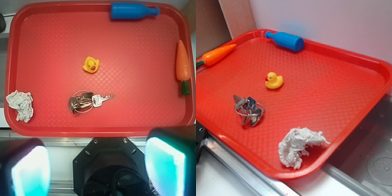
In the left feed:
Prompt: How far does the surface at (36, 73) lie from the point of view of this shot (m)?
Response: The camera is 0.294 meters from the surface at (36, 73).

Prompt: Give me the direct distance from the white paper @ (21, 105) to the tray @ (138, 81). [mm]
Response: 248 millimeters

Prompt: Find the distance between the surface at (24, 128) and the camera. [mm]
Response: It's roughly 268 millimeters from the lens.

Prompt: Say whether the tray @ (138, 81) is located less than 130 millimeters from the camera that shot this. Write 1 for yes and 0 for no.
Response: 0

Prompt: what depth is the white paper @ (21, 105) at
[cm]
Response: Estimated at 26.3 centimeters.

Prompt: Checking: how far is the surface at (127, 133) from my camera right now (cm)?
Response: Roughly 26.8 centimeters from the viewpoint.

